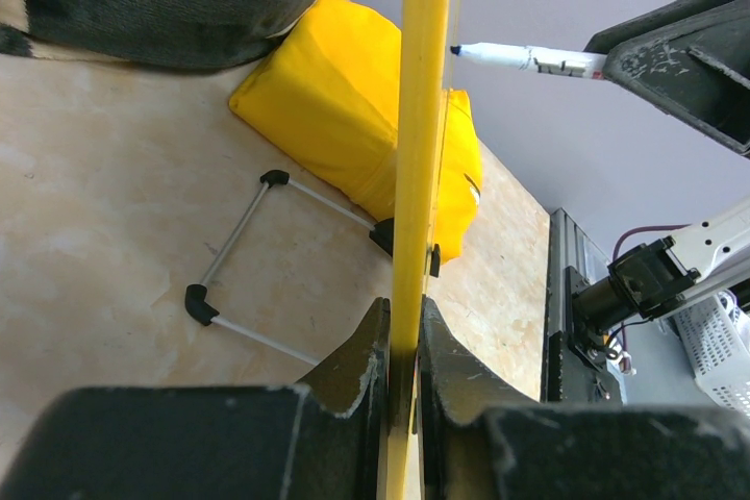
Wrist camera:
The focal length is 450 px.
Projected onto the approach axis, the distance from the fingertips to the marker comes to 10cm.
The fingertips would draw even with the yellow cloth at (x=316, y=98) after a forward move of 26cm.
For alignment with the yellow cloth, the direction of travel is left.
